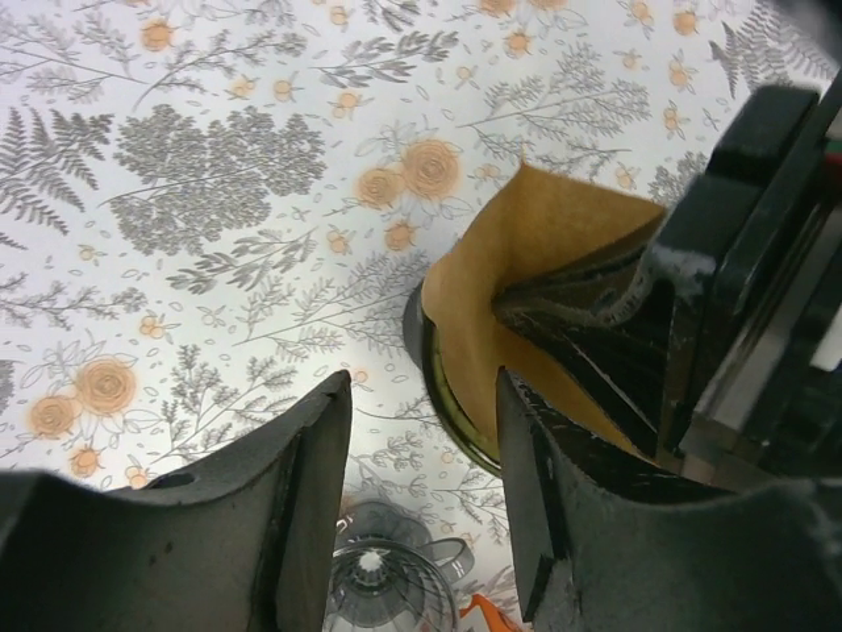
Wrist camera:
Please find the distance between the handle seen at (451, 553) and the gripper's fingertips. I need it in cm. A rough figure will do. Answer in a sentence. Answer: Distance from the claw tips to the handle seen at (451, 553) is estimated at 29 centimeters.
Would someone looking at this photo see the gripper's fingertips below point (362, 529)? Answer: No.
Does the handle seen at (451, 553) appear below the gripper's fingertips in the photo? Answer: Yes.
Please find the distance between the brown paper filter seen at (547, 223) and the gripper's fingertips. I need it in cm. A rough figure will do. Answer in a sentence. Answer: Distance from the claw tips to the brown paper filter seen at (547, 223) is estimated at 6 centimeters.
